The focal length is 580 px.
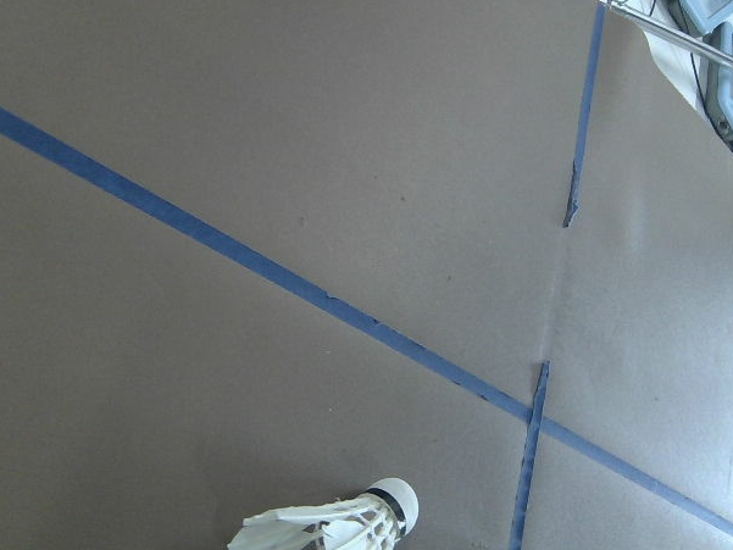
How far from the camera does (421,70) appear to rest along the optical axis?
0.38m

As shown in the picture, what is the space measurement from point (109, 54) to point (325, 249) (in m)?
0.14

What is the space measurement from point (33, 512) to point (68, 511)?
0.46 inches

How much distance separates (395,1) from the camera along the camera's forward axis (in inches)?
15.04

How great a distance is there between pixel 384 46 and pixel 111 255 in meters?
0.22

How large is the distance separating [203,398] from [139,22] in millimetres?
180

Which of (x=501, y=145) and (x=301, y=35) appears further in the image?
(x=501, y=145)

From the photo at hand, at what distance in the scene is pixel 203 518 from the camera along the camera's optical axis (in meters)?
0.24

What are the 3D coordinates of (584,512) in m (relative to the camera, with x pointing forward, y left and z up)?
(0.378, -0.143, -0.156)

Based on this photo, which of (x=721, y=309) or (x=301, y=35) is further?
(x=721, y=309)

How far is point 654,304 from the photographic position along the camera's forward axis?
0.49 metres

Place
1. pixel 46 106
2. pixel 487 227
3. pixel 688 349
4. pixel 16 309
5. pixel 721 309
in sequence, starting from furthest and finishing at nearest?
1. pixel 721 309
2. pixel 688 349
3. pixel 487 227
4. pixel 46 106
5. pixel 16 309

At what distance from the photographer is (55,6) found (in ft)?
0.82

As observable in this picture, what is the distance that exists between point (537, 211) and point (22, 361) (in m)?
0.34

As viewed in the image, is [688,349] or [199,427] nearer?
[199,427]

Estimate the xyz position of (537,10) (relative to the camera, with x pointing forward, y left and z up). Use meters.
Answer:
(0.481, -0.142, 0.220)

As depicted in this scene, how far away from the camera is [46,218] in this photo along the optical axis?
23.0 cm

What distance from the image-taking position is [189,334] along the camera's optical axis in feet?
0.83

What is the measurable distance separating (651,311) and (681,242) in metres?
0.10

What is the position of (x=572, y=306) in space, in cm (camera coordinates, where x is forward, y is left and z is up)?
(42.0, -15.0, -2.3)

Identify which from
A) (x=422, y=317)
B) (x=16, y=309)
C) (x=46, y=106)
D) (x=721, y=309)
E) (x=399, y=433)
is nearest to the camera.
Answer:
(x=16, y=309)

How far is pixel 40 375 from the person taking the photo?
0.22 meters

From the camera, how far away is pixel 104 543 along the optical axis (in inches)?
8.48
